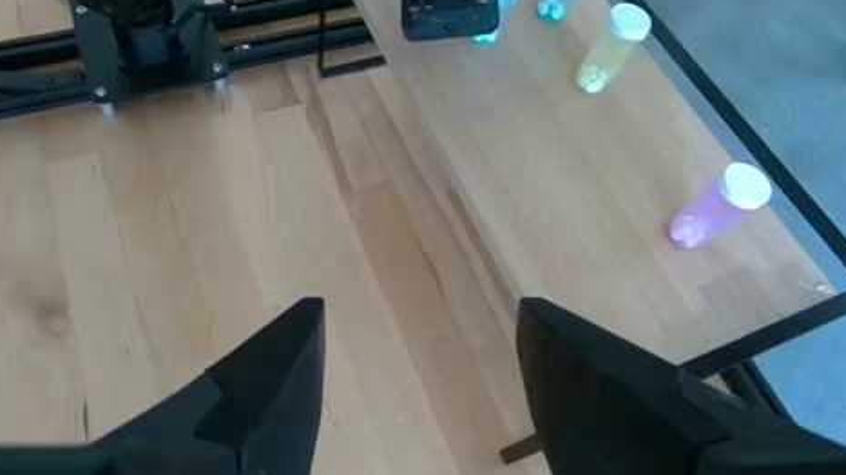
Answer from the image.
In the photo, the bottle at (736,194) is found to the right of the gripper.
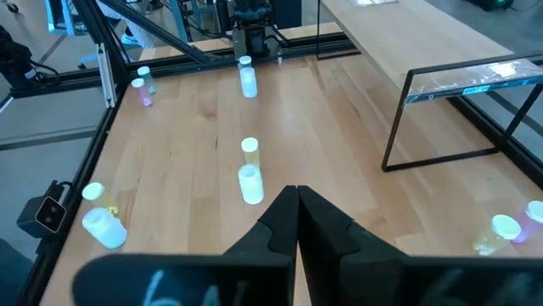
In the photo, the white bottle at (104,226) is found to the left of the gripper.
